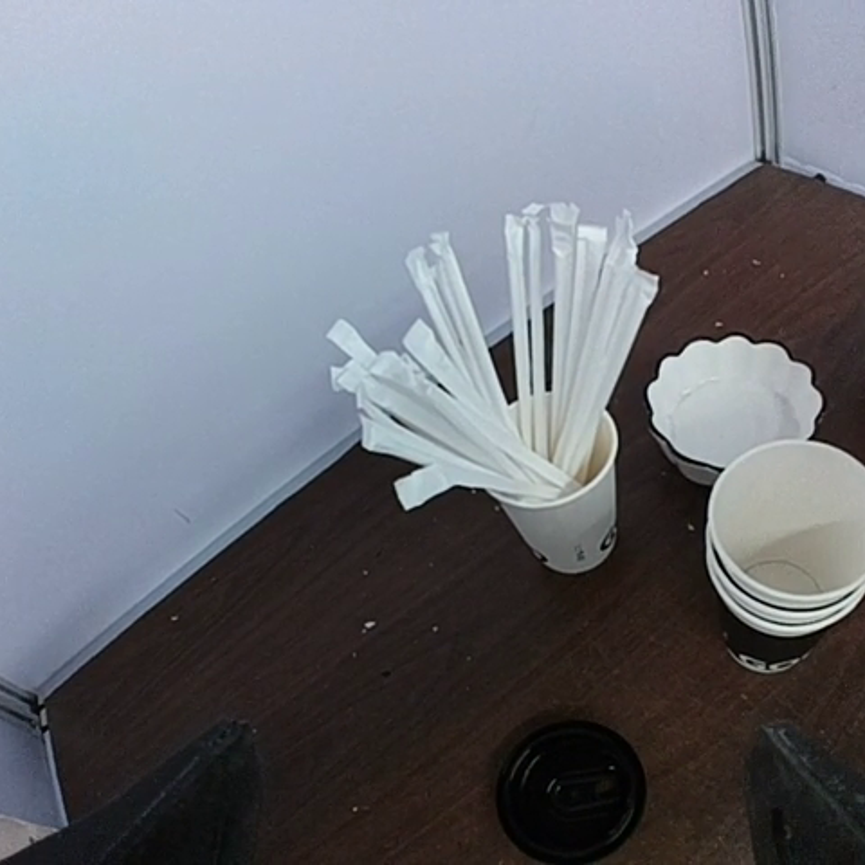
For the fingers to point straight at the black lid, how much horizontal and vertical travel is needed?
Answer:
That's 4.2 cm right and 22.8 cm down.
From the tips of the fingers, how far is it to the cup at (568, 532)?
Answer:
It's 27.9 cm.
Suppose you drive the end effector forward by 9 cm. Would you still come up short of the black lid?
Answer:
yep
